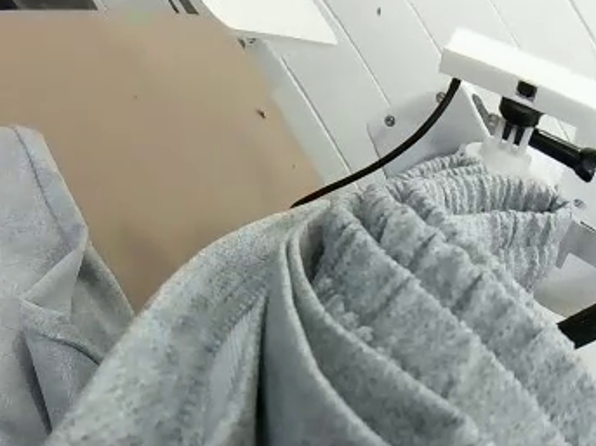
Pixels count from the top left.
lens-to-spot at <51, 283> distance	32.7 centimetres
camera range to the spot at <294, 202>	66.1 centimetres
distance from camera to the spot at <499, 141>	28.8 centimetres
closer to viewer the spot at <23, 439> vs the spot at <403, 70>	The spot at <23, 439>
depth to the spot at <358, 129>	166.7 centimetres
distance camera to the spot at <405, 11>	156.0 centimetres
